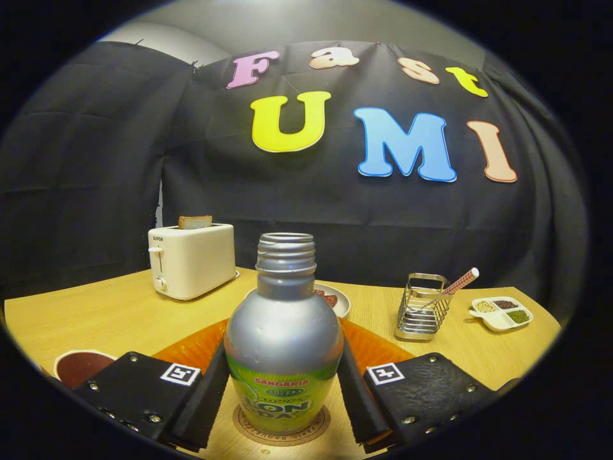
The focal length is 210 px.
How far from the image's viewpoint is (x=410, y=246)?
0.56 metres

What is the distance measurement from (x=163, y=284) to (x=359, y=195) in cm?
56.6

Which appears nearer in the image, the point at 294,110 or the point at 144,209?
the point at 294,110

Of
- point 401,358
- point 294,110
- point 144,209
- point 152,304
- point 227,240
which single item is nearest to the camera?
point 401,358

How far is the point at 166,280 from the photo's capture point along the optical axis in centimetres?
33.6

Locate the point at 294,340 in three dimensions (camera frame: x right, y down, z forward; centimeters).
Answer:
(-0.4, 5.5, 8.0)

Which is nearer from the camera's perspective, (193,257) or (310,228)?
(193,257)

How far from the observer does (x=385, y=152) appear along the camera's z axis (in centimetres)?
57.0

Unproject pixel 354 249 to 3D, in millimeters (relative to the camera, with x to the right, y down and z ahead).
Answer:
(142, 64, 602)

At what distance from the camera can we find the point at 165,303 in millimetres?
313

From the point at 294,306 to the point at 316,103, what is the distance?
2.491ft

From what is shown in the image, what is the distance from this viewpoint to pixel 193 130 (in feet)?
2.45

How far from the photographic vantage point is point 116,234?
0.60 m

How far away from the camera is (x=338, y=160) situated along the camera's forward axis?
0.61 m

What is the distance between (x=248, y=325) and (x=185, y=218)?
399 millimetres

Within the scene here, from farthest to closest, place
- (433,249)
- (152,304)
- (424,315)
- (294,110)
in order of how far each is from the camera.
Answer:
(294,110), (433,249), (152,304), (424,315)

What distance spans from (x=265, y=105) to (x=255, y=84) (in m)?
0.19

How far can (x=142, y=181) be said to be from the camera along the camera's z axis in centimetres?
71.1

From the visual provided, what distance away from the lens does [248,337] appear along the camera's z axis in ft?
0.27

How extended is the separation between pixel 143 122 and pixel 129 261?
770 millimetres

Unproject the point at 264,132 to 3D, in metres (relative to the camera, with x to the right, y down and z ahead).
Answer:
(-0.137, -0.399, 0.660)

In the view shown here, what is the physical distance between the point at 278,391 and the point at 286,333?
0.139 feet

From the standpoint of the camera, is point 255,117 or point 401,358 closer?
point 401,358
